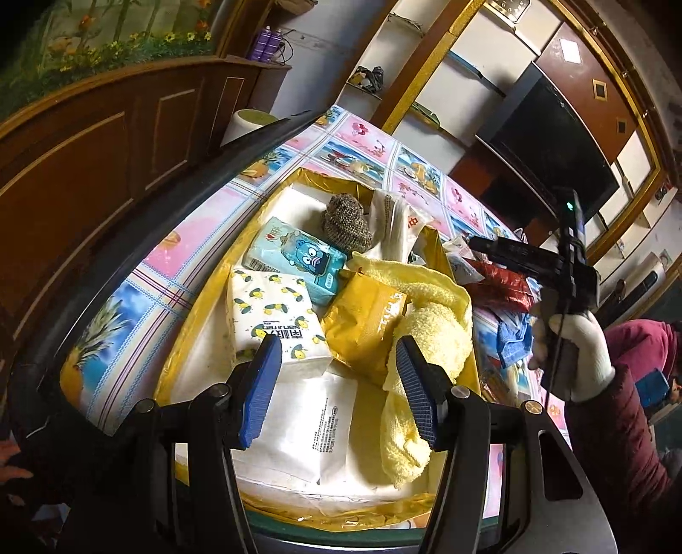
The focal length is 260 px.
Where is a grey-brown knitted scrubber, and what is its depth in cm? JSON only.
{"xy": [348, 222], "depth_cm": 22.7}
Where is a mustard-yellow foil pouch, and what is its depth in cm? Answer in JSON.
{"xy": [367, 315], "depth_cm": 18.4}
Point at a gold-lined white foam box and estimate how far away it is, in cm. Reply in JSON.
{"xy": [205, 354], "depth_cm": 13.8}
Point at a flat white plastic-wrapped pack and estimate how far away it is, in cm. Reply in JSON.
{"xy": [311, 431], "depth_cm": 13.4}
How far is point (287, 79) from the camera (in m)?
1.319
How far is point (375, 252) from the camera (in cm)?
24.2
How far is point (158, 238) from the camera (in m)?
0.170
